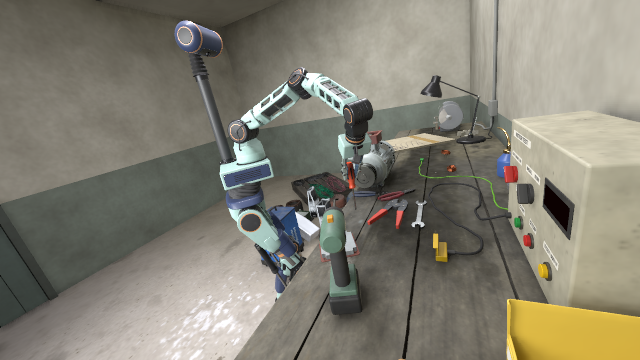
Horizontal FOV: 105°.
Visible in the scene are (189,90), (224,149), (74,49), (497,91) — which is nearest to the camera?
(224,149)

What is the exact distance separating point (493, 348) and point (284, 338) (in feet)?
1.240

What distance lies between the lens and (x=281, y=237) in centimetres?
114.3

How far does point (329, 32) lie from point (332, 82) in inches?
126.80

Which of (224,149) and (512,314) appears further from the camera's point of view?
(224,149)

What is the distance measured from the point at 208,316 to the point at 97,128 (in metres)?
2.385

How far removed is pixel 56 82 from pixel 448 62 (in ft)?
13.849

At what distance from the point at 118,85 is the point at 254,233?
9.751 ft

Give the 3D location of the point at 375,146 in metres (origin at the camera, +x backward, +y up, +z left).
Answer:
(-1.179, 0.159, -0.263)

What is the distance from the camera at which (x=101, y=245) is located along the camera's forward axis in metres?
2.642

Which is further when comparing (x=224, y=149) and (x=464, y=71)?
(x=464, y=71)

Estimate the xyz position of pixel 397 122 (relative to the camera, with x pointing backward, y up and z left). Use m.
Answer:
(-3.593, 0.832, -1.121)

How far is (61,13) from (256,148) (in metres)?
2.986

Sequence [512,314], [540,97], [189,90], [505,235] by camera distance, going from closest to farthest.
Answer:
1. [512,314]
2. [505,235]
3. [540,97]
4. [189,90]

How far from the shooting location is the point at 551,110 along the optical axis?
846 millimetres

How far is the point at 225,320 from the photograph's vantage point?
1640 mm

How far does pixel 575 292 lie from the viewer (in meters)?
0.380

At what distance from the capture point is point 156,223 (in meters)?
3.153

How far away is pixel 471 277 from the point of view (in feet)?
1.859

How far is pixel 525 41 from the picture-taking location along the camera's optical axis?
1.069m

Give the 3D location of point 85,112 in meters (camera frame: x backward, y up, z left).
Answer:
(-2.565, 0.697, 2.422)

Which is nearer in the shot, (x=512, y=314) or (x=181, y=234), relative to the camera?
(x=512, y=314)

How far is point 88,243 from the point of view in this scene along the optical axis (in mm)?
2546
